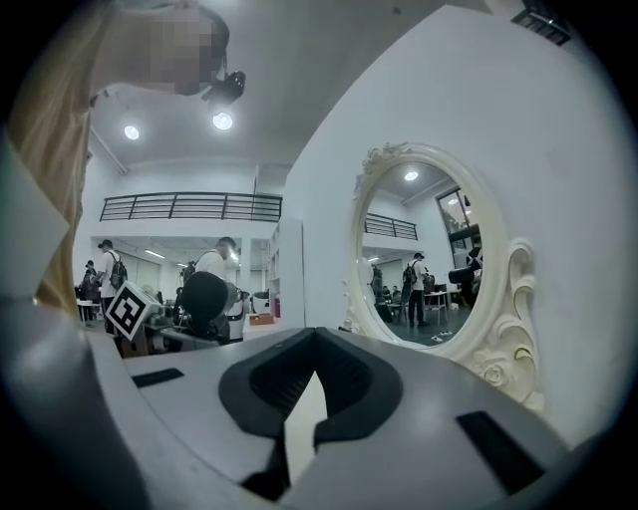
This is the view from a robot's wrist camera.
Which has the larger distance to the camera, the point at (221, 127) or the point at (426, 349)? the point at (221, 127)
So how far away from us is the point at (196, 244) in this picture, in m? 3.59 metres
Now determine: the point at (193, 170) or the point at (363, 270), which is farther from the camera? the point at (193, 170)
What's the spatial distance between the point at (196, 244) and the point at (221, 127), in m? 3.36 metres
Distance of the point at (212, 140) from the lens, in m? 3.28 metres
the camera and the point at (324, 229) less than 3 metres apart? yep
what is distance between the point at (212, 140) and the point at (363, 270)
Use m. 5.47 metres
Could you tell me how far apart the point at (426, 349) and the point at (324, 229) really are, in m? 0.93 metres
